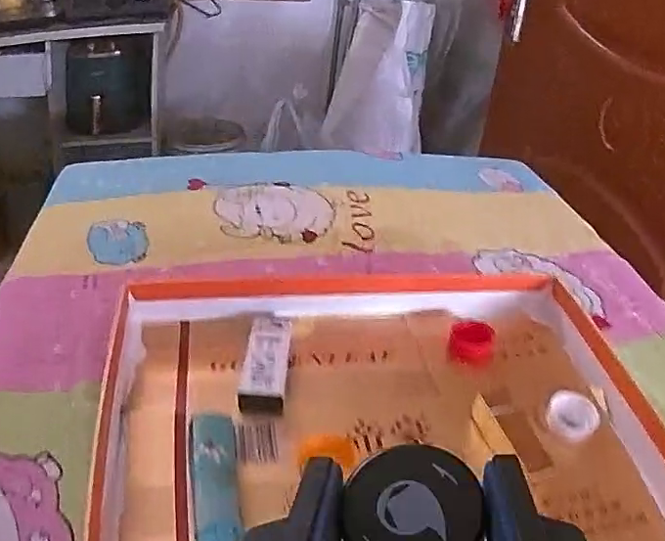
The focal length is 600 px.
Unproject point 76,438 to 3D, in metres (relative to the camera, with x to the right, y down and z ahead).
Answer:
(-0.143, 0.088, 0.300)

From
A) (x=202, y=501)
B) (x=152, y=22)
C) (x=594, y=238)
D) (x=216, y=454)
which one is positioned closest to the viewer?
(x=202, y=501)

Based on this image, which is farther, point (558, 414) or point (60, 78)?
point (60, 78)

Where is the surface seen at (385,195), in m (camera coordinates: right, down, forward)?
(0.051, -0.074, 0.585)

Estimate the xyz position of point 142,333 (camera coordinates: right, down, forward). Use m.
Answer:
(-0.124, 0.038, 0.374)

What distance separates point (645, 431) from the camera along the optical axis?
30.5cm

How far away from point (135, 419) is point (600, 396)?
28.1 cm

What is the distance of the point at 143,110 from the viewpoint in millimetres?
1758

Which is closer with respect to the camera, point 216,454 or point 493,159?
point 216,454

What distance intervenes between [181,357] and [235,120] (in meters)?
1.97

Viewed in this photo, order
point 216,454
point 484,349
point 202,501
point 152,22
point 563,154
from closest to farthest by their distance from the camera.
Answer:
1. point 202,501
2. point 216,454
3. point 484,349
4. point 563,154
5. point 152,22

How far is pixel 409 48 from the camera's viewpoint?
1.55 metres

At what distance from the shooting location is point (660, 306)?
18.10 inches

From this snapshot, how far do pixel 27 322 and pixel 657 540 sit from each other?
415 millimetres

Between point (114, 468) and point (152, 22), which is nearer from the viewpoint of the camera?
point (114, 468)

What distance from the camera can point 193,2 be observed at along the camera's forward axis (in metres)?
1.95

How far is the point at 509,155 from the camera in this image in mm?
1171

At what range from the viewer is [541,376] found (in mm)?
366

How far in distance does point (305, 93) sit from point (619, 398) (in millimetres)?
2020

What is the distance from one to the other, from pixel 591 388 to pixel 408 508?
294mm

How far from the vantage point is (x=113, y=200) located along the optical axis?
0.54m

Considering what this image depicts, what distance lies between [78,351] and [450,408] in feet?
0.77

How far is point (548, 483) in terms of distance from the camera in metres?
0.29
